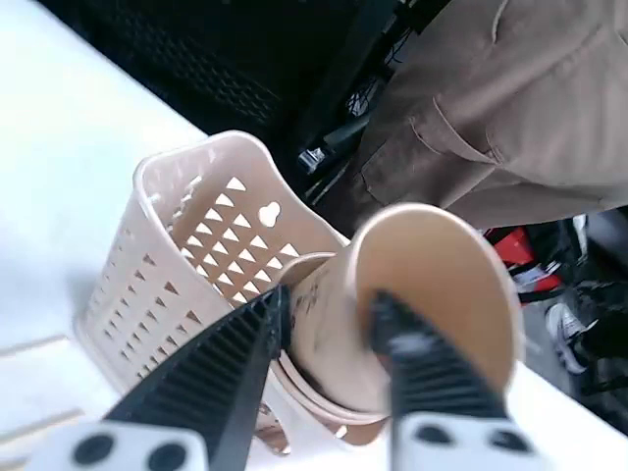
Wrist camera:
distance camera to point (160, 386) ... 9.1 centimeters
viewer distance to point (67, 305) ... 28.9 centimeters
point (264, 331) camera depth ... 11.2 centimeters
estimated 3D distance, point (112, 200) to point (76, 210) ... 2.6 centimeters
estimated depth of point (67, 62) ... 37.6 centimeters
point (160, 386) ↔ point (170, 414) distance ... 0.9 centimeters
